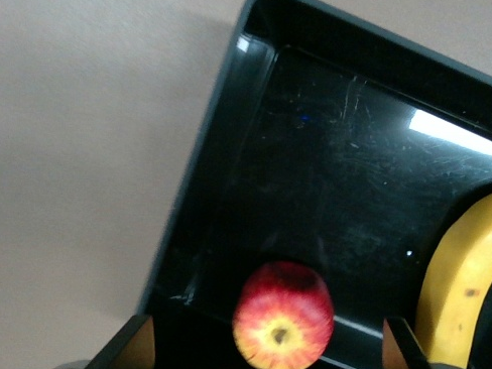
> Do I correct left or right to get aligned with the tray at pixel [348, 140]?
right
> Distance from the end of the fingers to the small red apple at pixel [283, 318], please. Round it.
around 3 in
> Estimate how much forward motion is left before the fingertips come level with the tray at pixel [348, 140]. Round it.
around 5 in
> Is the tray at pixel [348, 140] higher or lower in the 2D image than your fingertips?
higher
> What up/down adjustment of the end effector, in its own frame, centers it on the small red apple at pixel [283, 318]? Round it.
down by 1 in
